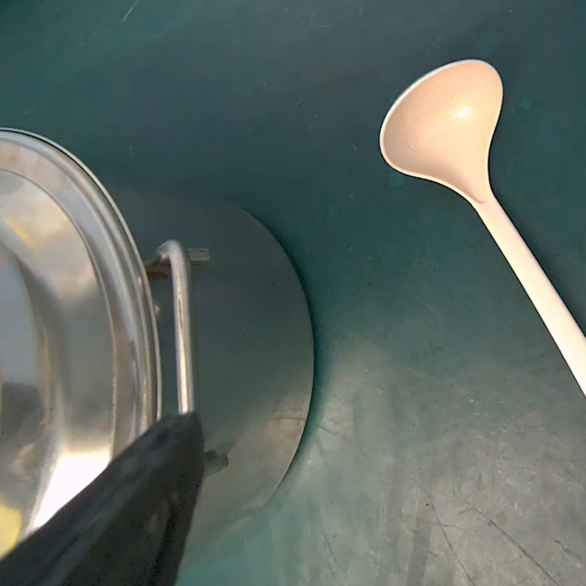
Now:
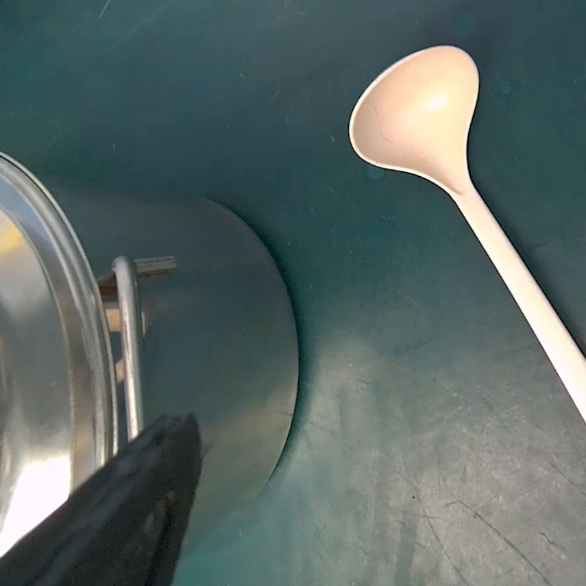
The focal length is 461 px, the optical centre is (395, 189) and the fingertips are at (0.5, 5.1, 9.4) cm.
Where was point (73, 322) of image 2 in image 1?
[120, 304]
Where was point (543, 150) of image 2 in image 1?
[561, 164]
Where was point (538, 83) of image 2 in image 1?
[557, 101]
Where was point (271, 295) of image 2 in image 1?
[289, 298]
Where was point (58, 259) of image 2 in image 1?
[105, 242]
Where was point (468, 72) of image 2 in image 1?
[493, 86]
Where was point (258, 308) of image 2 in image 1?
[275, 310]
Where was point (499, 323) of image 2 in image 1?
[517, 330]
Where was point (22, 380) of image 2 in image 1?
[64, 361]
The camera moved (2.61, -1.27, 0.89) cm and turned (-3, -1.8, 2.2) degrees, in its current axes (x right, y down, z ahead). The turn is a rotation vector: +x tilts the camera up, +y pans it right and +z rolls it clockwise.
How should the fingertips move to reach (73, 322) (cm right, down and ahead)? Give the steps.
Match in image 1: (120, 304)
Lens distortion: small
With the camera's turn undone = (120, 304) rotated by (3, 1.8, -2.2) degrees = (146, 287)
Parallax in x = 146 − 73 = 73 px
Pixels from centre = 146 − 395 = -249 px
Depth = (focal length × move right − pixels from centre × move ahead) ÷ parallax = (461 × 2.61 − (-249) × 0.89) ÷ 73 = (1203.21 − (-221.61)) ÷ 73 = 1424.82 ÷ 73 = 19.5 cm
Right of the camera ≈ -13.6 cm
Down from the camera ≈ 5.3 cm
From the fingertips = (right, down, depth) − fingertips = (-13.6, 5.3, 19.5) − (0.5, 5.1, 9.4) = (-14.1, 0.2, 10.1) cm
Would the fingertips close on that exact spot? no
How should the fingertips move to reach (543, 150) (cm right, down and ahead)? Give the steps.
Match in image 1: (561, 164)
Lens distortion: small
With the camera's turn undone = (561, 164) rotated by (3, 1.8, -2.2) degrees = (577, 133)
Parallax in x = 577 − 543 = 34 px
Pixels from centre = 577 − 395 = 182 px
Depth = (focal length × move right − pixels from centre × move ahead) ÷ parallax = (461 × 2.61 − 182 × 0.89) ÷ 34 = (1203.21 − 161.98) ÷ 34 = 1041.23 ÷ 34 = 30.6 cm
Right of the camera ≈ 9.8 cm
Down from the camera ≈ -2.4 cm
From the fingertips = (right, down, depth) − fingertips = (9.8, -2.4, 30.6) − (0.5, 5.1, 9.4) = (9.3, -7.5, 21.2) cm
Would the fingertips close on that exact spot? no
